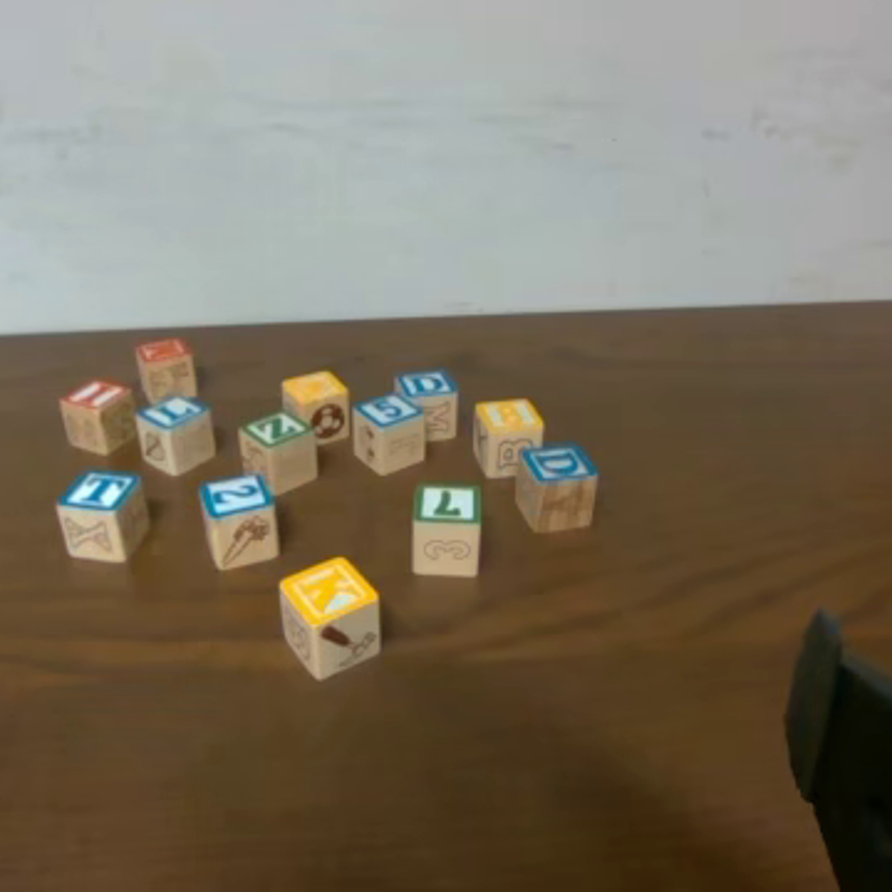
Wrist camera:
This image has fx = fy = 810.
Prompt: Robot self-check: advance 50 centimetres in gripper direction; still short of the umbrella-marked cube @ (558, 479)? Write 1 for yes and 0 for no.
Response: 0

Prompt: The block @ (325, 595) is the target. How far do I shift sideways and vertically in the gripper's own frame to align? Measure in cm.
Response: left by 2.1 centimetres, down by 11.0 centimetres

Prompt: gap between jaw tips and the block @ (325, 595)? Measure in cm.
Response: 21.6 centimetres

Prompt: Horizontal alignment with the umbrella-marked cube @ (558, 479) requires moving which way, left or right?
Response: right

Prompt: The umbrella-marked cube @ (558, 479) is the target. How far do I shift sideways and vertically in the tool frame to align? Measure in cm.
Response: right by 8.4 centimetres, down by 10.1 centimetres

